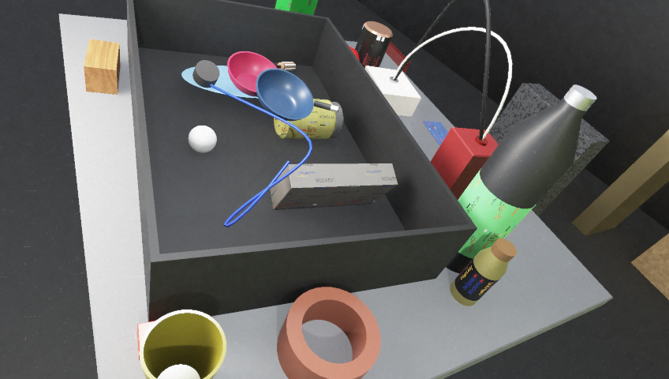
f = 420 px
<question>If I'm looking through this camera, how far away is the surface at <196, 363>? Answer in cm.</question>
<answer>42.8</answer>
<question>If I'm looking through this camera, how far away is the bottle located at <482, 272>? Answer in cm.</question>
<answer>57.2</answer>
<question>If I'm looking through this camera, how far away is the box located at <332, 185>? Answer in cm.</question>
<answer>58.6</answer>
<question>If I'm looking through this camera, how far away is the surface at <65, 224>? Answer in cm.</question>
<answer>144.7</answer>
